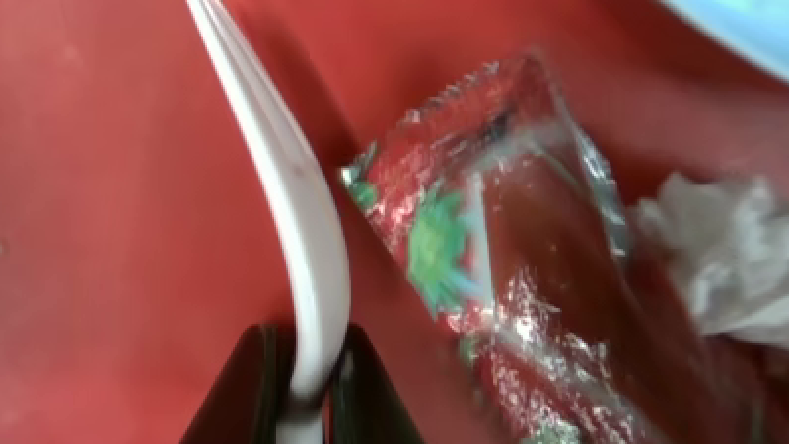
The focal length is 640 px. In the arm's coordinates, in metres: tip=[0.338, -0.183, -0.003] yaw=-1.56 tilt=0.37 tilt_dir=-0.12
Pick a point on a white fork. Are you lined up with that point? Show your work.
White fork: at (294, 182)
Where the gripper would land: (305, 358)
Error right in the picture ≈ -0.003 m
Error up in the picture ≈ 0.026 m
Picture right, in the arm's axes = (cos(yaw), sin(yaw)) = (cos(-1.56), sin(-1.56)) = (0.011, -1.000)
Picture up, in the arm's axes = (-sin(yaw), cos(yaw)) = (1.000, 0.011)
Move = error right × picture right + error up × picture up = -0.003 × (0.011, -1.000) + 0.026 × (1.000, 0.011) = (0.026, 0.003) m
Target = tip + move = (0.338, -0.183) + (0.026, 0.003) = (0.364, -0.180) m
Distance to move = √(0.026² + 0.003²) = 0.026 m
Lined up (within 0.02 m)? 0.026 ≥ 0.02, so no
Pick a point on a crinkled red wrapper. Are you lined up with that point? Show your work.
Crinkled red wrapper: at (636, 405)
Where the gripper would land: (305, 358)
Error right in the picture ≈ 0.039 m
Error up in the picture ≈ 0.003 m
Picture right, in the arm's axes = (cos(yaw), sin(yaw)) = (cos(-1.56), sin(-1.56)) = (0.011, -1.000)
Picture up, in the arm's axes = (-sin(yaw), cos(yaw)) = (1.000, 0.011)
Move = error right × picture right + error up × picture up = 0.039 × (0.011, -1.000) + 0.003 × (1.000, 0.011) = (0.003, -0.039) m
Target = tip + move = (0.338, -0.183) + (0.003, -0.039) = (0.341, -0.222) m
Distance to move = √(0.003² + (-0.039)²) = 0.039 m
Lined up (within 0.02 m)? 0.039 ≥ 0.02, so no
